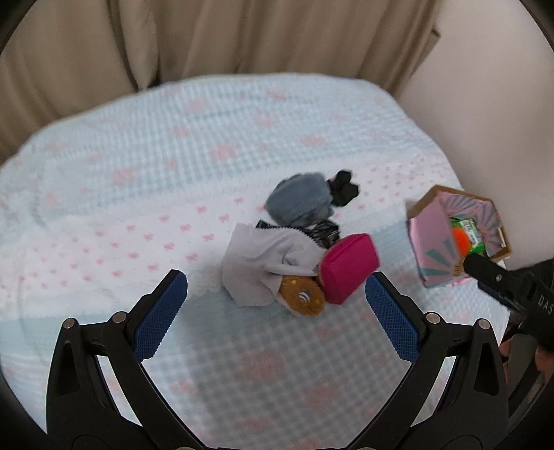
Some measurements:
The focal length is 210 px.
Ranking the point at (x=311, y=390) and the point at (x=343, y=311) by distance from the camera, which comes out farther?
The point at (x=343, y=311), it's more distant.
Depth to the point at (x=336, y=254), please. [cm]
That's 28.2 centimeters.
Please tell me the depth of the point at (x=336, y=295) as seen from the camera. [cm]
Looks like 27.5 centimeters.
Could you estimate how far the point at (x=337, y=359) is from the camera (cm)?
Roughly 24.9 centimeters from the viewpoint.
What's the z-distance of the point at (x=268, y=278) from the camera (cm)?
27.3 centimeters.
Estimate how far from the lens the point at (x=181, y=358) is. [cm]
21.4 centimeters from the camera.
